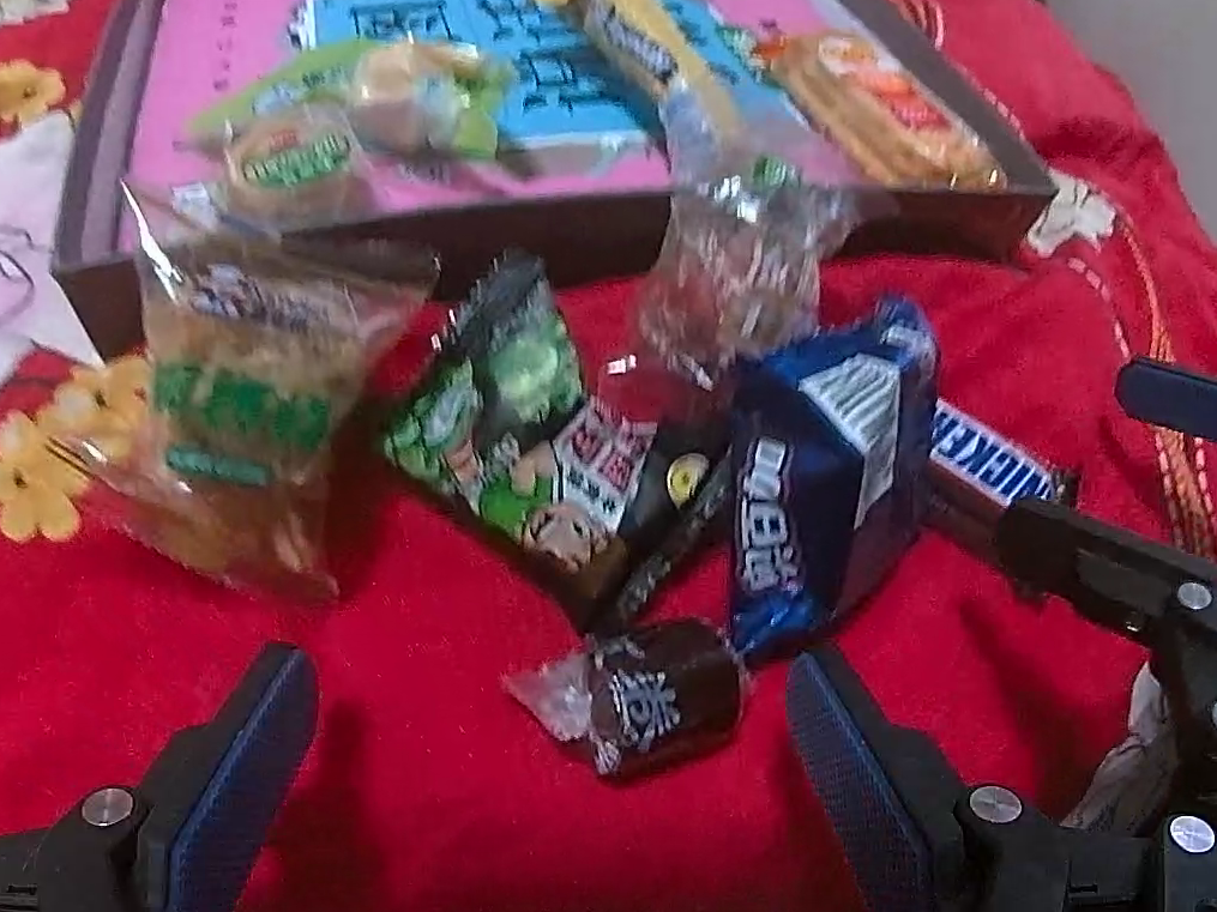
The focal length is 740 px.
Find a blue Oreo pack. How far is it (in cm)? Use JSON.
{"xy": [827, 477], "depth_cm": 13.1}
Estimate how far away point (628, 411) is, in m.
0.152
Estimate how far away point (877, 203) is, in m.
0.182
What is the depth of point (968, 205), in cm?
19.5
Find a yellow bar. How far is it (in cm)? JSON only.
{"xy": [648, 40], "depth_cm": 19.1}
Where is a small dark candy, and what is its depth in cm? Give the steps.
Location: (660, 699)
Edge pixels: (551, 735), (739, 660)
Apparent size = sqrt((739 - 551)^2 + (735 - 660)^2) = 202 px
Real size: about 3.8 cm
Depth = focal length * real size / apparent size = 740 * 3.8 / 202 = 13.9 cm
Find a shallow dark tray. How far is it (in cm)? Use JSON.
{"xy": [905, 234], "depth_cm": 19.8}
